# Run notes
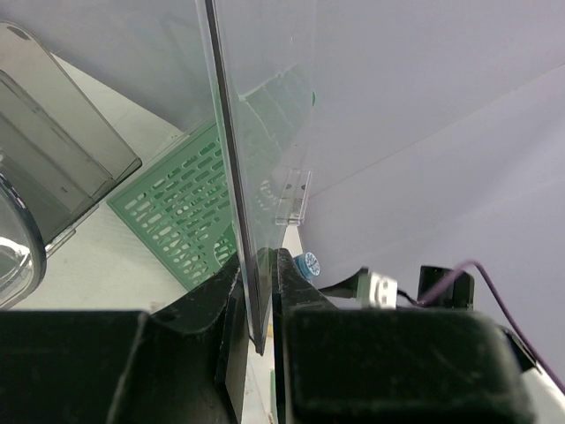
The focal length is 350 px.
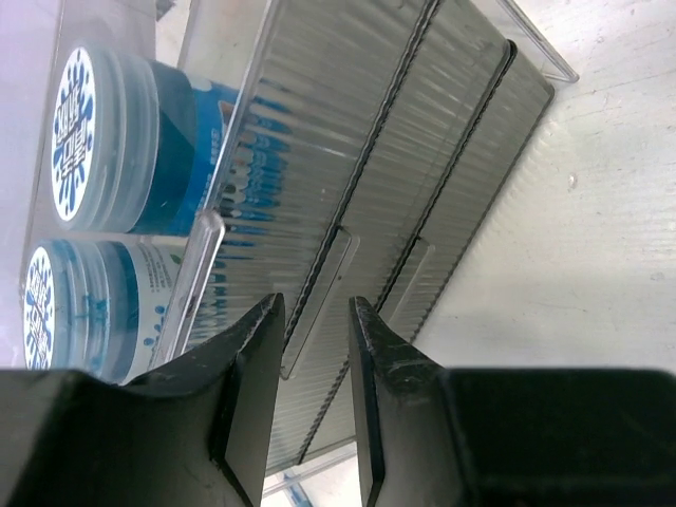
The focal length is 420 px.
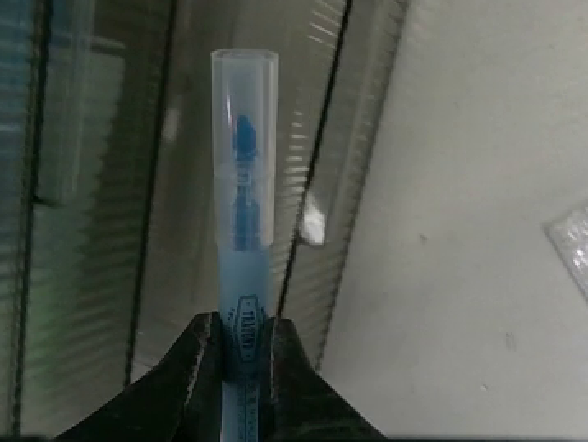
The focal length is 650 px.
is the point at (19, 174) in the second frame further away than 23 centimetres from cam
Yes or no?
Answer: Yes.
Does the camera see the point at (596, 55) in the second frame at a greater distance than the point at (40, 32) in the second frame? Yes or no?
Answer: No.
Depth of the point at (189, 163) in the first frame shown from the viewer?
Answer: About 45.2 centimetres.
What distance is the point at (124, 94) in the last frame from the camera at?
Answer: Depth: 17.9 centimetres.
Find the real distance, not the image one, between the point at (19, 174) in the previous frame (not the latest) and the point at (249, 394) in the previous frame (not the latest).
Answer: 52.1 centimetres
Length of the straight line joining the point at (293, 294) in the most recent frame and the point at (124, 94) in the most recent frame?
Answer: approx 7.5 centimetres
